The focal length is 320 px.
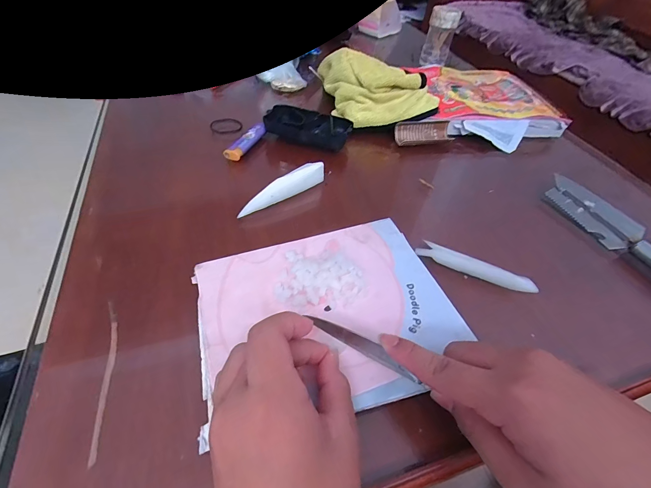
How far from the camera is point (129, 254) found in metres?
0.292

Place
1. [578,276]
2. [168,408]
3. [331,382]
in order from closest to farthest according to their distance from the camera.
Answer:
1. [331,382]
2. [168,408]
3. [578,276]

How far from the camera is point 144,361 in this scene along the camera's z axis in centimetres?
23.5

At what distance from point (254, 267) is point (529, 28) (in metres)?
1.482

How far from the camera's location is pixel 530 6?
4.334 feet

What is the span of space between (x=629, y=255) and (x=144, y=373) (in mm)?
461

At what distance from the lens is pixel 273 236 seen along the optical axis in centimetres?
32.1

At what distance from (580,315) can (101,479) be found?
0.384 m

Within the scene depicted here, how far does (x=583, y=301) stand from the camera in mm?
301

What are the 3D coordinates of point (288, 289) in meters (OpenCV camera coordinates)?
(-0.030, 0.037, 0.258)

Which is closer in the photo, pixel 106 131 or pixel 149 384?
pixel 149 384

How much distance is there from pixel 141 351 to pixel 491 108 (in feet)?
1.721

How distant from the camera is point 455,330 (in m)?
0.248

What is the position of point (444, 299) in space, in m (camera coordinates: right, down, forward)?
(0.100, 0.047, 0.267)

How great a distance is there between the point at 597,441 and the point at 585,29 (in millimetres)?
1582

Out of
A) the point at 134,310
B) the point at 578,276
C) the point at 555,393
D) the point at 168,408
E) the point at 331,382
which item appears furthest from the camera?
the point at 578,276

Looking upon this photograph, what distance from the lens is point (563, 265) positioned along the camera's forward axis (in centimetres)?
33.1

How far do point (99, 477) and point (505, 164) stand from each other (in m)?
0.505

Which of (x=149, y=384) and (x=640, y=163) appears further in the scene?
(x=640, y=163)

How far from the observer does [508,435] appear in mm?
158

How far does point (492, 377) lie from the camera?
17.0 cm

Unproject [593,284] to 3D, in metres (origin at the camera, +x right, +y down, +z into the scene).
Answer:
(0.264, 0.040, 0.314)

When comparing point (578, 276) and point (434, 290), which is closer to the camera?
point (434, 290)
